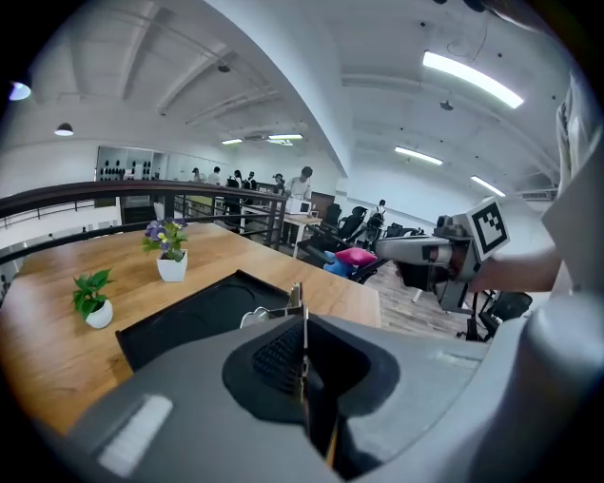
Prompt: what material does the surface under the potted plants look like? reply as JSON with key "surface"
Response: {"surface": "wood"}

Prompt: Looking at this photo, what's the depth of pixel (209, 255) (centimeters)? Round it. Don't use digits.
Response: forty-six centimetres

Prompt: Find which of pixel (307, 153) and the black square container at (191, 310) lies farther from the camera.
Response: pixel (307, 153)

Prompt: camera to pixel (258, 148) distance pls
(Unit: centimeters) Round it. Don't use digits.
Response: four hundred ninety-four centimetres

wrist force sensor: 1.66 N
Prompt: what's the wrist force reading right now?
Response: 1.66 N

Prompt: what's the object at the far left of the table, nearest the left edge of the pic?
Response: small green plant in a white pot

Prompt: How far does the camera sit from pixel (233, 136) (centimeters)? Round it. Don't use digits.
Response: four hundred forty-one centimetres

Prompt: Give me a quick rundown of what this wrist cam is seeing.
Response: A fisheye view over a grey gripper, looking out at a bright indoor space with white walls and ceiling lights. A wooden table on the left holds two small potted plants and a dark tray. Further back there's a railing, some people and office chairs, and a second device with a square black-and-white marker is on the right.

